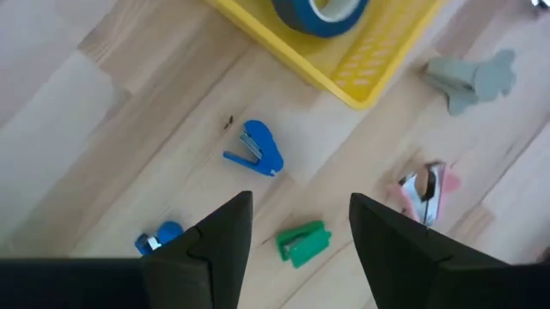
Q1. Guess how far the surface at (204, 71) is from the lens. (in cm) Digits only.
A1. 19

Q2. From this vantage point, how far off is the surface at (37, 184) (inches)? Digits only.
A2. 7

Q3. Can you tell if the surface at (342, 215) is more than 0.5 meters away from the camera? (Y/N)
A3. N

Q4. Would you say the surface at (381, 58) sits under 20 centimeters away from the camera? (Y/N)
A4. Y

